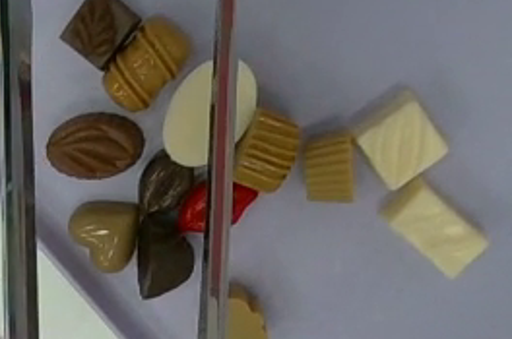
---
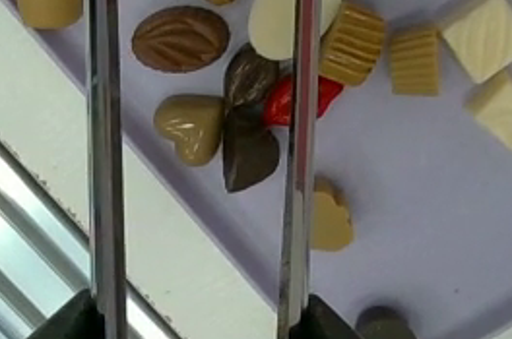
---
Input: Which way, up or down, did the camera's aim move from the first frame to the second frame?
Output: Down
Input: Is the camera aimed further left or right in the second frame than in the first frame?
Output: Left
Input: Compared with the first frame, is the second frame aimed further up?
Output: No
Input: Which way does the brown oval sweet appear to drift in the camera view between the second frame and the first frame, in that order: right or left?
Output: Left
